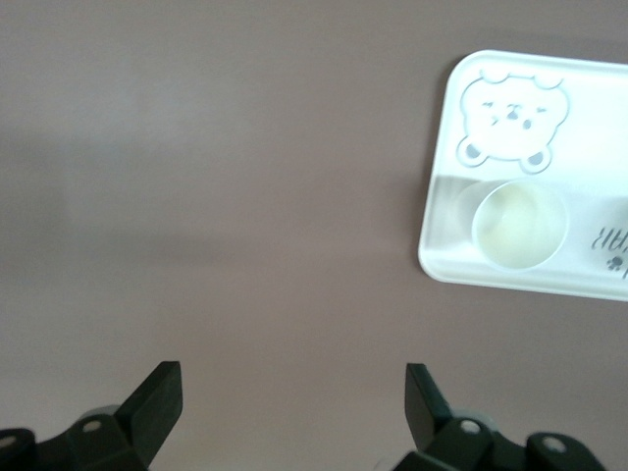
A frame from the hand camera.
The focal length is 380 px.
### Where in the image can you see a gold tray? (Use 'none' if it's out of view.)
none

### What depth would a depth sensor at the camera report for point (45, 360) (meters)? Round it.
0.44

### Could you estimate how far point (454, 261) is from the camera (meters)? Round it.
0.39

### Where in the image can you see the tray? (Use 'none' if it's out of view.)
(599, 128)

